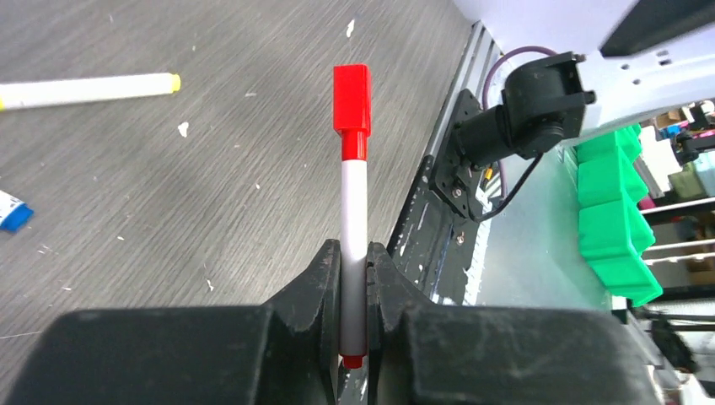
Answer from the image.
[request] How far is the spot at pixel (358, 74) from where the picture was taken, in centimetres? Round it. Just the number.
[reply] 13
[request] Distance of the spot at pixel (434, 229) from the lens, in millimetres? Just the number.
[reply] 394
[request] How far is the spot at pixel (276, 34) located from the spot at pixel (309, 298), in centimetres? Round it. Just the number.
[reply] 30
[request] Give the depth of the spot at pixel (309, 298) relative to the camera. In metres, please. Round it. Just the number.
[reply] 0.08
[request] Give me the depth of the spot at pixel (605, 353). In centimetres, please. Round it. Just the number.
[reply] 3
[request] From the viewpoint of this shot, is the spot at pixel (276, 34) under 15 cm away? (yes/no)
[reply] No
